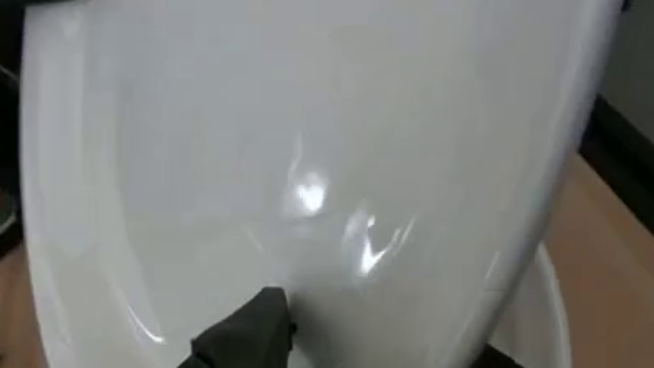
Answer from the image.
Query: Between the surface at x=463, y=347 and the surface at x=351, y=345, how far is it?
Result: 2.5 cm
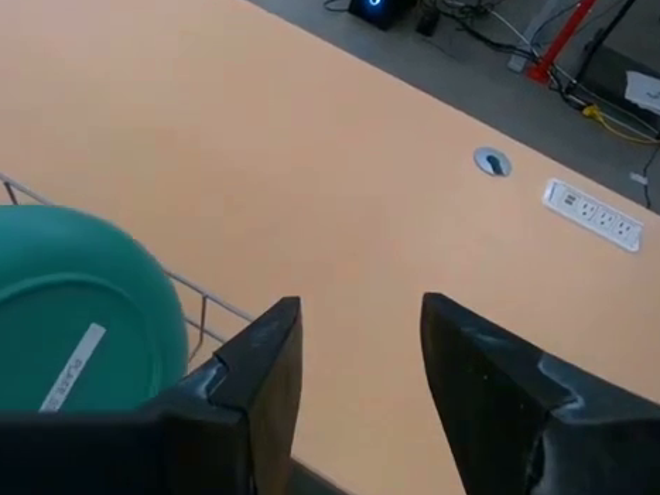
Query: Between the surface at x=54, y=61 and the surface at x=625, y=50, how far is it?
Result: 322.7 cm
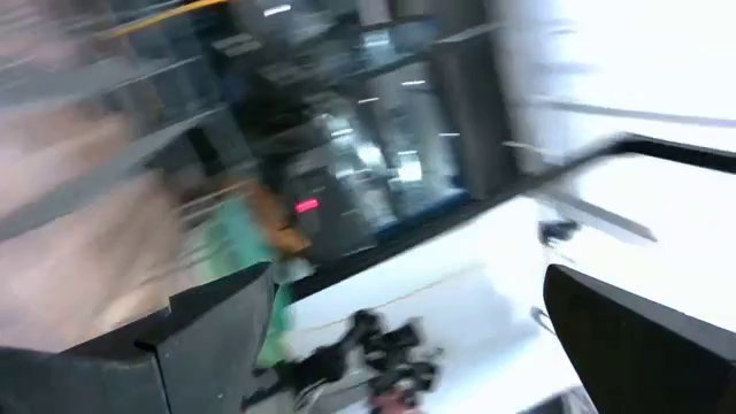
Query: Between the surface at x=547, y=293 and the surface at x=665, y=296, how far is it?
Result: 317.5 cm
